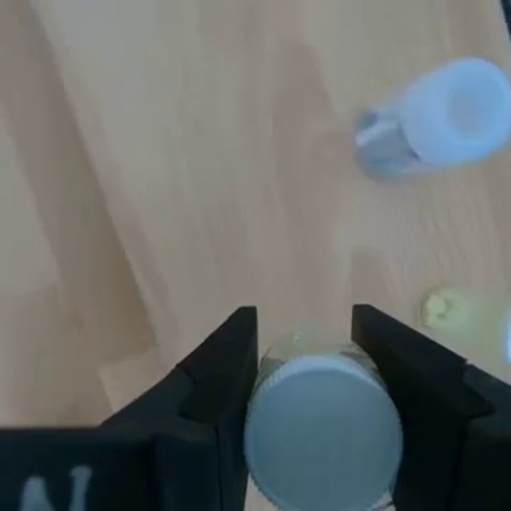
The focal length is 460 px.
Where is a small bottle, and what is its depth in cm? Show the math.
Pixel: (446, 125)
Opposite edges: (416, 81), (453, 165)
Span in the image = √((453 − 416)² + (165 − 81)²) = 92 px
Real span ≈ 3.1 cm
Distance from the camera = focal length × real span / span in the image = 460 × 3.1 / 92 = 15.5 cm
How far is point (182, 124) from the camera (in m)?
0.191
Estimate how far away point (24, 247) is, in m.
0.224
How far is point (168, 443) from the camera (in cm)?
3.9
